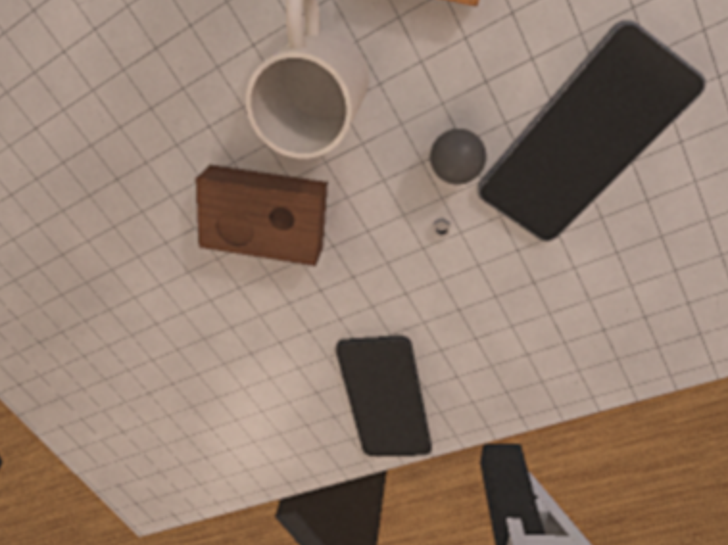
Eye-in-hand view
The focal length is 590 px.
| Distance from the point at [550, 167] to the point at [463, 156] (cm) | 7.1 cm |
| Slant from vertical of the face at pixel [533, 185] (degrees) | 90 degrees |
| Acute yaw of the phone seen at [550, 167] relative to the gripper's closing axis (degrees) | 57 degrees |
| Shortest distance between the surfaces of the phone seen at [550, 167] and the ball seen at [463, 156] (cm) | 1.2 cm |
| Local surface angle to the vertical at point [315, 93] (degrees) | 90 degrees |
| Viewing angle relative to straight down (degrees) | 33 degrees |
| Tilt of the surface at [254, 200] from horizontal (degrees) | 0 degrees |
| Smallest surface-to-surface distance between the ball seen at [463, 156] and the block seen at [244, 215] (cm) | 8.4 cm |
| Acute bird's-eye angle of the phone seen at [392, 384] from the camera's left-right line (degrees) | 79 degrees |
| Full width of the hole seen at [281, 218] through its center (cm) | 2.0 cm |
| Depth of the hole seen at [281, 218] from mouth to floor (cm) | 1.0 cm |
